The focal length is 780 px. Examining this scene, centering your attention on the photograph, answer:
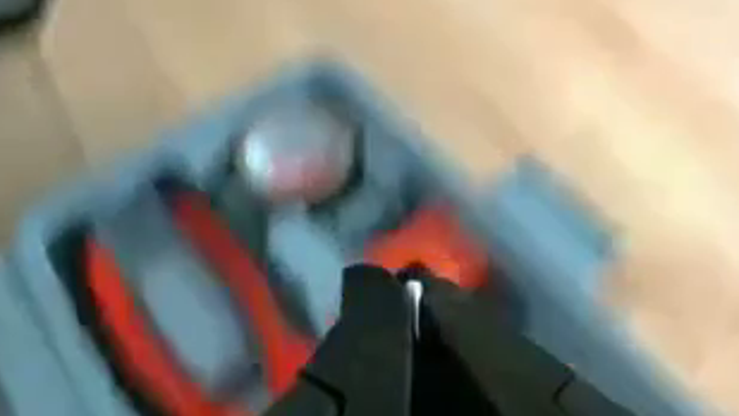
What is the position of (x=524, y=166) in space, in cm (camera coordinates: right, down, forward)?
(4.9, -1.4, 24.9)

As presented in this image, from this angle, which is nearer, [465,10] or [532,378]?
[532,378]

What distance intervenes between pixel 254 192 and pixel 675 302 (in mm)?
133

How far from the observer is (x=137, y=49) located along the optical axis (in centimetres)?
31.4

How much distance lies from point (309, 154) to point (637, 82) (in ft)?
0.420

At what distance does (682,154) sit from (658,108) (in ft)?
0.070

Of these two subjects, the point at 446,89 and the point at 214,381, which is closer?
the point at 214,381

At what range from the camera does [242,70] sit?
0.997 ft

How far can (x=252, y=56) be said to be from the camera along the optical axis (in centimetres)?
30.8

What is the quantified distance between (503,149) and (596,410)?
211 millimetres

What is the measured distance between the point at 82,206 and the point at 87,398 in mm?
64

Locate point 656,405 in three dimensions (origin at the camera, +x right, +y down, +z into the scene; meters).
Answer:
(0.073, 0.050, 0.202)

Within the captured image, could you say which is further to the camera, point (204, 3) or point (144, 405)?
point (204, 3)

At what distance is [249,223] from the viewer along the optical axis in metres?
0.238

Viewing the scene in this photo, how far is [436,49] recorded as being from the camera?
30.5cm

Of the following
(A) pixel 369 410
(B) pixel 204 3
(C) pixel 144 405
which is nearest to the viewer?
(A) pixel 369 410

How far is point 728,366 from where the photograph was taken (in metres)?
0.223

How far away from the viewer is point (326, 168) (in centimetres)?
24.8

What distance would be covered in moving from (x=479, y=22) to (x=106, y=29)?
0.156 m

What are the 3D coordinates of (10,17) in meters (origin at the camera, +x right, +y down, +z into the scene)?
(-0.119, -0.063, 0.250)

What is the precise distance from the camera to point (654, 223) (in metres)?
0.252

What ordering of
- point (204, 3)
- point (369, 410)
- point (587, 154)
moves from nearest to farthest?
point (369, 410)
point (587, 154)
point (204, 3)

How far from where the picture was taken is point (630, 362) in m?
0.211
